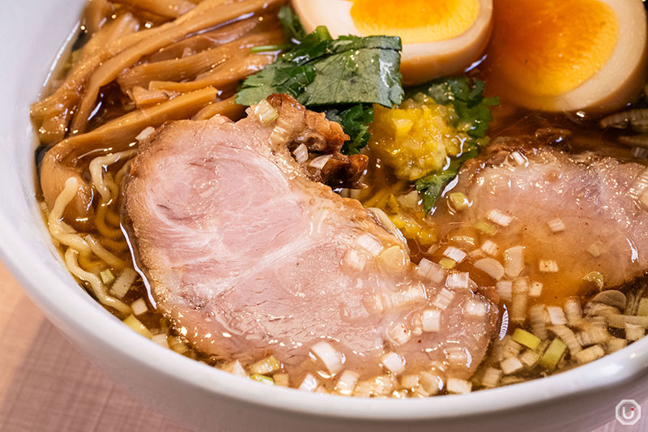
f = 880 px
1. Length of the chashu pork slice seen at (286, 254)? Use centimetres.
Roughly 9.4cm
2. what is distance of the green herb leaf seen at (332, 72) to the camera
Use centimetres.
Roughly 23.8cm
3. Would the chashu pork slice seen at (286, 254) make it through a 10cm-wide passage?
Yep
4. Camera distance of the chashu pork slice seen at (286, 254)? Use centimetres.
Roughly 20.9cm
